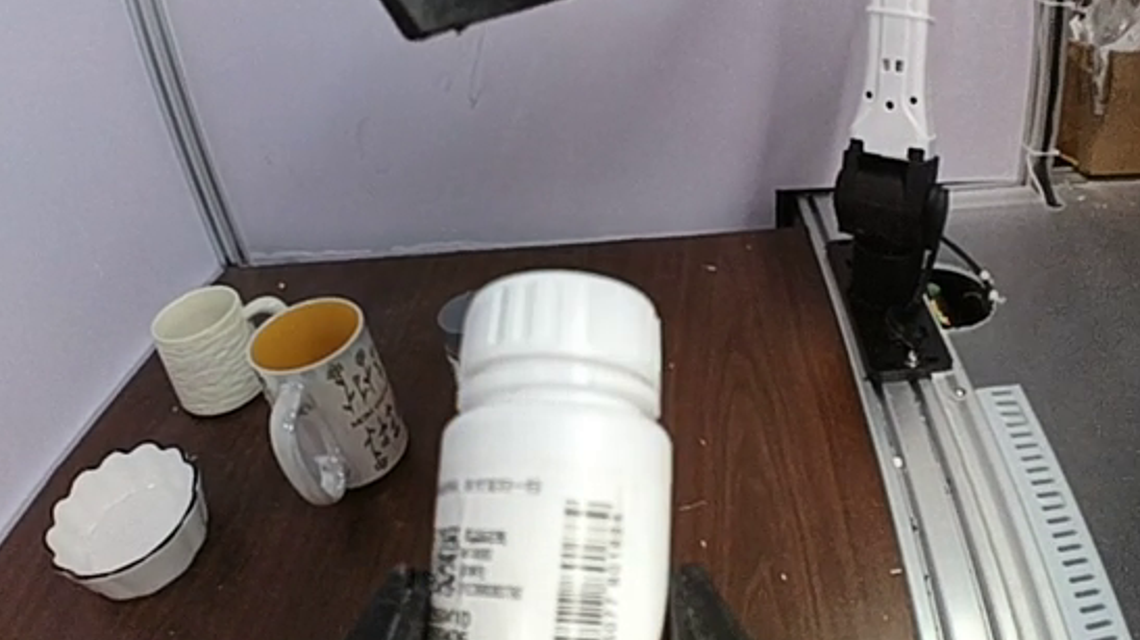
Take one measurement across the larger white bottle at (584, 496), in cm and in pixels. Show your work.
Real size ≈ 3.1 cm
Edges: (438, 489), (671, 501)
Size in pixels = √((671 - 438)² + (501 - 489)²) = 233 px
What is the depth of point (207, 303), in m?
0.616
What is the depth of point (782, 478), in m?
0.427
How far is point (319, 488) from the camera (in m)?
0.425
